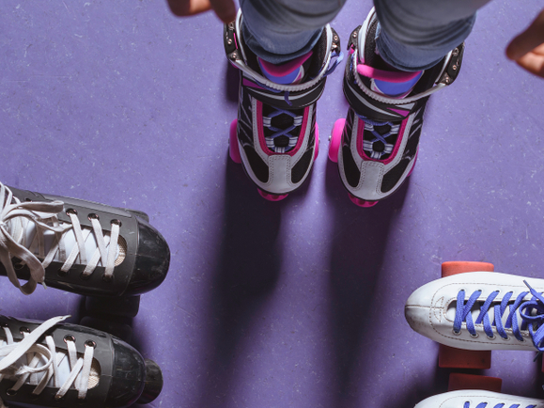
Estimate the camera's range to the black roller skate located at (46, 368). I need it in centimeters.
70.9 cm.
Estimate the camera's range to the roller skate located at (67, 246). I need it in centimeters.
74.7 cm.
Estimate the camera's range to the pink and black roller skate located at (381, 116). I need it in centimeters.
75.8 cm.
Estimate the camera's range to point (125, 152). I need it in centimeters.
86.4 cm.
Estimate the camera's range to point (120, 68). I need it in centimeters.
87.4 cm.
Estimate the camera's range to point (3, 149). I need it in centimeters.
85.5 cm.
